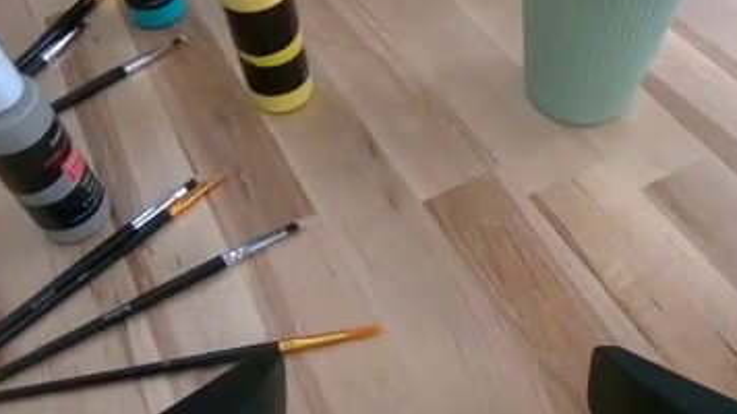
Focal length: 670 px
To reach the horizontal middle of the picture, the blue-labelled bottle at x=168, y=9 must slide right.
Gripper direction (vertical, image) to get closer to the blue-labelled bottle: up.
